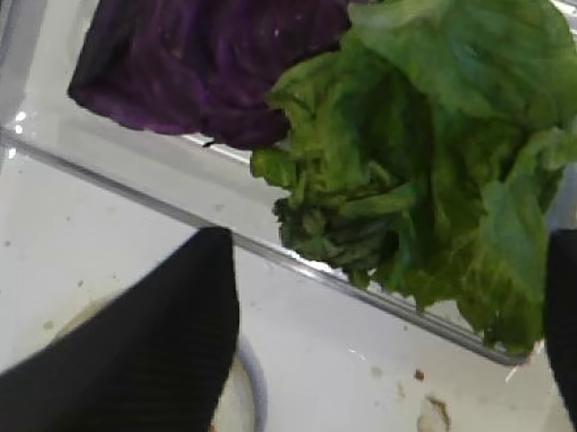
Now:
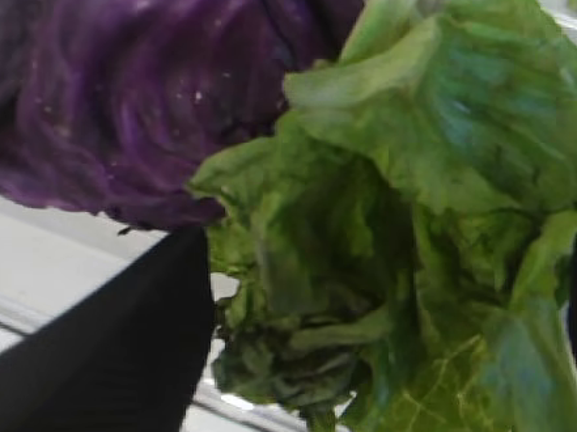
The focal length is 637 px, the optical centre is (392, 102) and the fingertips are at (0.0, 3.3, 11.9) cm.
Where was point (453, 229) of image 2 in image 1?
[462, 145]
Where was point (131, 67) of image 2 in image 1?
[229, 8]
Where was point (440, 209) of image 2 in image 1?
[454, 109]
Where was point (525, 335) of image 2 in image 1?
[512, 211]
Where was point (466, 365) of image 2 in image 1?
[468, 255]
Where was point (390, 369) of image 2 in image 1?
[411, 241]
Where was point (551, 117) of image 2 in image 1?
[539, 64]
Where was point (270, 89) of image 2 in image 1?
[330, 28]
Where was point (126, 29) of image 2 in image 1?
out of view
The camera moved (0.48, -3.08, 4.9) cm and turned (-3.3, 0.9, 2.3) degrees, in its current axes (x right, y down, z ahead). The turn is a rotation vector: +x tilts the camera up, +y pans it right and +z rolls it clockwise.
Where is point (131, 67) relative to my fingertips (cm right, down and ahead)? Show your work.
Match in image 1: (229, 8)
Lens distortion: small
Without the rotation = (229, 8) rotated by (3.3, -0.9, -2.3) degrees = (212, -23)
Parallax in y = -23 − 67 = -90 px
Pixels from centre = -23 − 102 = -125 px
Depth = (focal length × move down − pixels from centre × move ahead) / parallax = (637 × (-3.08) − (-125) × 4.9) / (-90) = (-1961.96 − (-612.5)) / (-90) = -1349.46 / (-90) = 15.0 cm
Right of the camera = (x − centre x) × depth / focal length = (131 − 392) × 15.0 / 637 = -6.1 cm
Down from the camera = (y − centre y) × depth / focal length = (67 − 102) × 15.0 / 637 = -0.8 cm
From the fingertips = (right, down, depth) − fingertips = (-6.1, -0.8, 15.0) − (0.0, 3.3, 11.9) = (-6.1, -4.1, 3.1) cm
Between the fingers? no
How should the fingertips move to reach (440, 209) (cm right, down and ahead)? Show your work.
Match in image 1: (454, 109)
Lens distortion: small
Without the rotation = (454, 109) rotated by (3.3, -0.9, -2.3) degrees = (443, 70)
Parallax in y = 70 − 209 = -139 px
Pixels from centre = 70 − 102 = -32 px
Depth = (focal length × move down − pixels from centre × move ahead) / parallax = (637 × (-3.08) − (-32) × 4.9) / (-139) = (-1961.96 − (-156.8)) / (-139) = -1805.16 / (-139) = 13.0 cm
Right of the camera = (x − centre x) × depth / focal length = (440 − 392) × 13.0 / 637 = 1.0 cm
Down from the camera = (y − centre y) × depth / focal length = (209 − 102) × 13.0 / 637 = 2.2 cm
From the fingertips = (right, down, depth) − fingertips = (1.0, 2.2, 13.0) − (0.0, 3.3, 11.9) = (1.0, -1.1, 1.1) cm
Between the fingers? maybe
